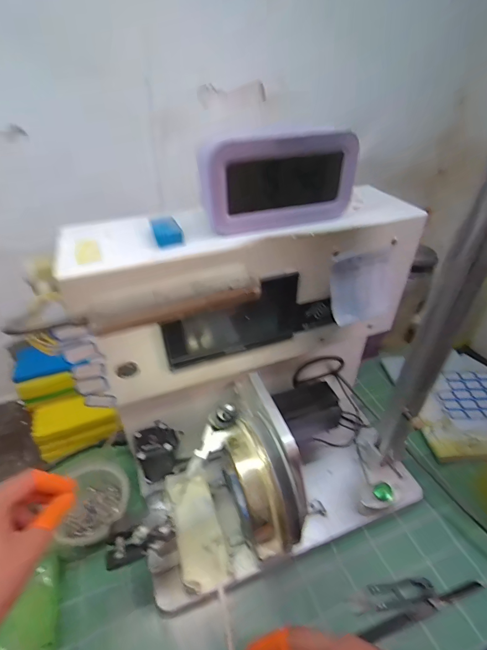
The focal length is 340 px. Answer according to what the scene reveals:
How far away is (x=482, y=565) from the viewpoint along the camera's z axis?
39.2 cm

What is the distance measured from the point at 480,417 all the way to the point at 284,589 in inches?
15.20

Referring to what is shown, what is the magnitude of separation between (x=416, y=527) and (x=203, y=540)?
0.265 metres

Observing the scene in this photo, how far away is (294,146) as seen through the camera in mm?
276

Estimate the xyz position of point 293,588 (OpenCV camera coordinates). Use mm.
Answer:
(57, 301, 388)

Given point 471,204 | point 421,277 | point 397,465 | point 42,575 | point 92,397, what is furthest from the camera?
point 421,277

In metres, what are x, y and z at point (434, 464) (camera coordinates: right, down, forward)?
(0.276, 0.201, 0.491)

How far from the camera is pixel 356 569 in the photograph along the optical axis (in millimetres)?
396

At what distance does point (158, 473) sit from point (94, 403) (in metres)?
0.144

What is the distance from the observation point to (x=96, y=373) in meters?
0.317

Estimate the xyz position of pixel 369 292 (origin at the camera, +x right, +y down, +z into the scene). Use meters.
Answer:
(0.142, -0.036, 0.382)

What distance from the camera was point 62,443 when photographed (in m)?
0.503

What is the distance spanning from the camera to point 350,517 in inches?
16.32

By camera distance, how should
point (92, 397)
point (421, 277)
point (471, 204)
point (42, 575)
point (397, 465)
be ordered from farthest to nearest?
point (421, 277) > point (397, 465) > point (42, 575) > point (92, 397) > point (471, 204)

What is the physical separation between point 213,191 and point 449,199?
0.226 m

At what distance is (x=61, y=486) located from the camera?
1.156 feet

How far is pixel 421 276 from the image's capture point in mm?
523

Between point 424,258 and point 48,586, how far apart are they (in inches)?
24.64

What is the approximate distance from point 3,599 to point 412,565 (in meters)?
0.413

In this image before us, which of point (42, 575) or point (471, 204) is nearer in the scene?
point (471, 204)

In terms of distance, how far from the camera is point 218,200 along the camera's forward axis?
282mm

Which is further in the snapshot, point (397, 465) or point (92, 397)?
point (397, 465)

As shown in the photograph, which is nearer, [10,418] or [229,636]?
[229,636]
